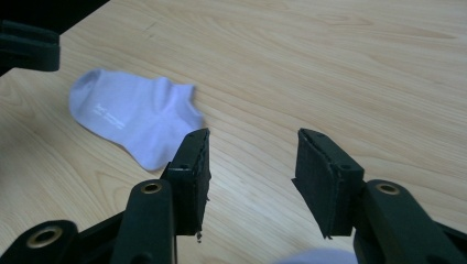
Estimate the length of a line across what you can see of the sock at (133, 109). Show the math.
Actual size ≈ 8.0 cm
Edges: (112, 141), (156, 78)
Size in the image = sqrt((156 - 112)^2 + (141 - 78)^2) = 77 px
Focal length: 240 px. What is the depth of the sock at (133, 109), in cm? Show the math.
Distance from the camera = focal length * actual size / size in the image = 240 * 8.0 / 77 = 24.9 cm
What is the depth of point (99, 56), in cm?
32.4
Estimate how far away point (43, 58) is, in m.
0.200
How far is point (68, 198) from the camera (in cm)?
20.5
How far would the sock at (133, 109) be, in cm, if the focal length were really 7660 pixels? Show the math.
Distance from the camera = focal length * actual size / size in the image = 7660 * 8.0 / 77 = 795.8 cm
